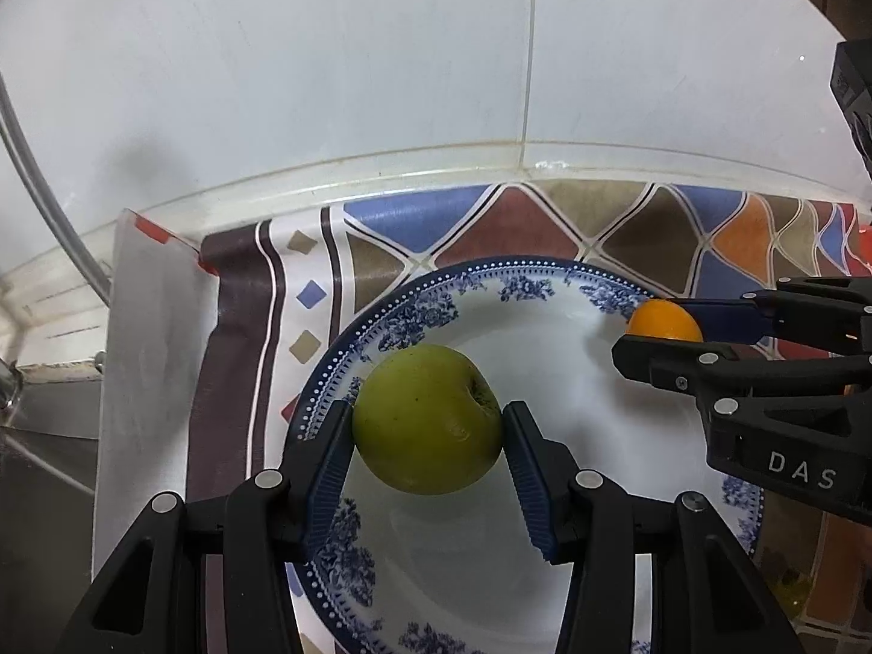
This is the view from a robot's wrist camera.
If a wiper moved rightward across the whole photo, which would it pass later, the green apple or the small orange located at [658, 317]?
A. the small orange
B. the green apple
A
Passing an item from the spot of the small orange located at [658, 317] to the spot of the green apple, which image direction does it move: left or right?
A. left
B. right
A
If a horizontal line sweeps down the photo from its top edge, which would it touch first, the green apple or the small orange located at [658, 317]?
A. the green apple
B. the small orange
B
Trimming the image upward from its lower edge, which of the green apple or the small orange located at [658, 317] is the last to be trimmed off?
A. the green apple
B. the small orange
B
